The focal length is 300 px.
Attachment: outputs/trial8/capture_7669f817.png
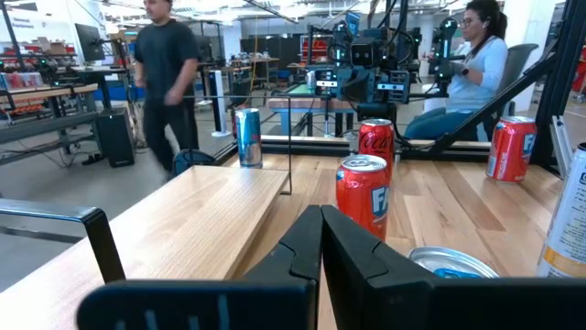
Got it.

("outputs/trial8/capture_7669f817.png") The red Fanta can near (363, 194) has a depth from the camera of 334 mm.
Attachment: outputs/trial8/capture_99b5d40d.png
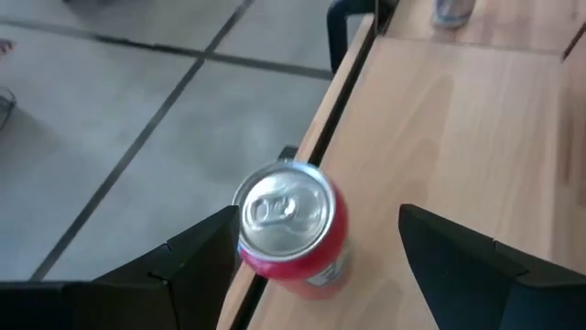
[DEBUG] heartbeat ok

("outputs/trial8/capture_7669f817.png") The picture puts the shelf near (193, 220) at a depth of 390 mm.
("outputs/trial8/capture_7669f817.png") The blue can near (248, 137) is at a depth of 646 mm.
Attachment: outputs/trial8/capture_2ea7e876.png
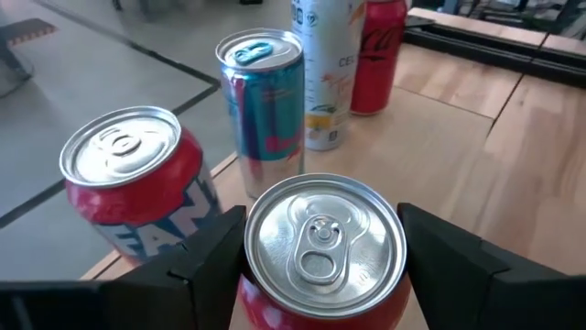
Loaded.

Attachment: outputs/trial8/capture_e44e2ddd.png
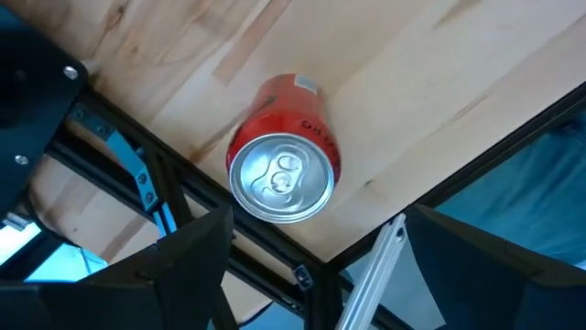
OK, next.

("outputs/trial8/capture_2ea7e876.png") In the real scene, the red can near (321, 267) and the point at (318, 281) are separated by 5 mm, point to point.
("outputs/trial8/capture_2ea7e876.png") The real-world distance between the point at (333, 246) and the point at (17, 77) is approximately 3001 mm.
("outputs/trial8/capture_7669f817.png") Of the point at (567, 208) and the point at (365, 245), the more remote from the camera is the point at (567, 208).
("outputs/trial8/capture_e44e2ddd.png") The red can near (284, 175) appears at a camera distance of 149 mm.
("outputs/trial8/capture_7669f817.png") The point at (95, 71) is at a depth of 3503 mm.
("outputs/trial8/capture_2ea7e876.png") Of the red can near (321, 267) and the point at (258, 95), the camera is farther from the point at (258, 95).
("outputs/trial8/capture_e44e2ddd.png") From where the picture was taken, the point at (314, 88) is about 227 mm away.
